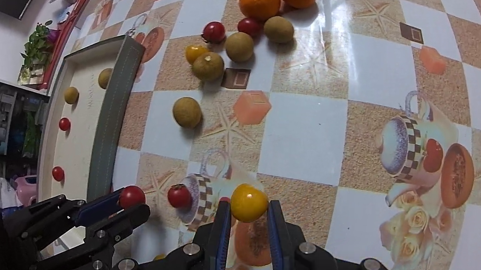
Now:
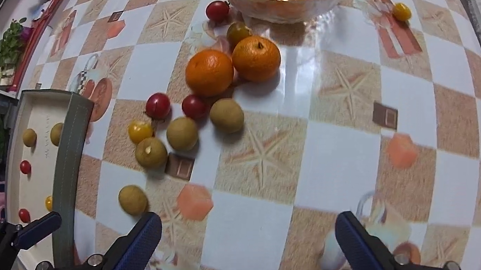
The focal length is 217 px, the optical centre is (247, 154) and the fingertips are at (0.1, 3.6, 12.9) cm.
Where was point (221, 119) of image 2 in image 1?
[274, 28]
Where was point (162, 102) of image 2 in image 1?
[218, 27]
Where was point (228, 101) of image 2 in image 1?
[279, 17]
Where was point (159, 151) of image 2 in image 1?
[217, 61]
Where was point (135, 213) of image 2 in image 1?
[189, 124]
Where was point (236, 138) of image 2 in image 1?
[288, 49]
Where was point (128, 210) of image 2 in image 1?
[182, 119]
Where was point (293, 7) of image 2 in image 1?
out of view
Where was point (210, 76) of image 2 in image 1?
out of view
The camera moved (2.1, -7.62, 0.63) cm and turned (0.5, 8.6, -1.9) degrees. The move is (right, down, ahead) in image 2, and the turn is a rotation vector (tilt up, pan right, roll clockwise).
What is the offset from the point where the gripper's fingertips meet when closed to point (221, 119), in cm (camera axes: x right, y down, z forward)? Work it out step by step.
Match in image 1: (274, 28)
Lens distortion: too large to triangulate
Depth by eye ~ 15.2 cm
Right of the camera = (x - centre x) * depth / focal length = (221 - 247) * 15.2 / 217 = -1.8 cm
Down from the camera = (y - centre y) * depth / focal length = (119 - 154) * 15.2 / 217 = -2.5 cm
From the fingertips = (right, down, depth) - fingertips = (-1.8, -2.5, 15.2) - (0.1, 3.6, 12.9) = (-1.9, -6.1, 2.3) cm
Between the fingers? no
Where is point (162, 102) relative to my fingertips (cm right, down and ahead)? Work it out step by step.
Match in image 1: (218, 27)
Lens distortion: too large to triangulate
Depth by eye ~ 16.5 cm
Right of the camera ~ -7.1 cm
Down from the camera ~ -4.3 cm
From the fingertips = (right, down, depth) - fingertips = (-7.1, -4.3, 16.5) - (0.1, 3.6, 12.9) = (-7.2, -7.9, 3.6) cm
Between the fingers? no
